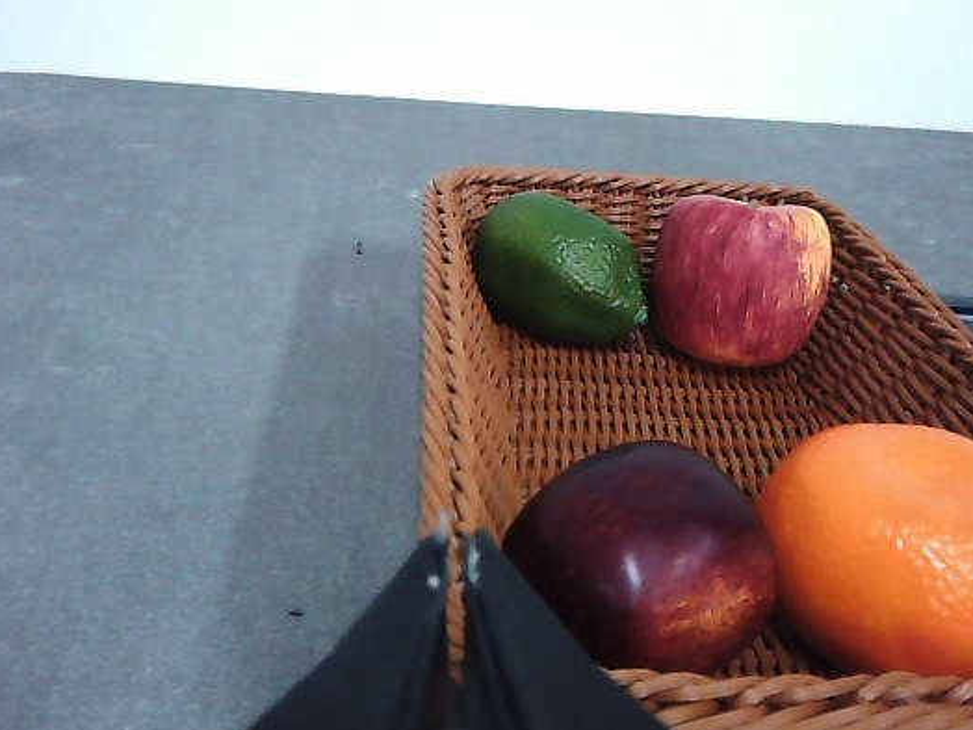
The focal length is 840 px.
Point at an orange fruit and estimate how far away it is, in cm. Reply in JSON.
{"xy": [899, 524], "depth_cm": 21.0}
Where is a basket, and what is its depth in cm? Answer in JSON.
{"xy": [517, 404], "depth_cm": 33.5}
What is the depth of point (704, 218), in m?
0.34
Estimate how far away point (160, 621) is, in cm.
25.1
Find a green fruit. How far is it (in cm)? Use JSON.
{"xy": [557, 268], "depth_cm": 34.8}
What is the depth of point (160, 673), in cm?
23.6
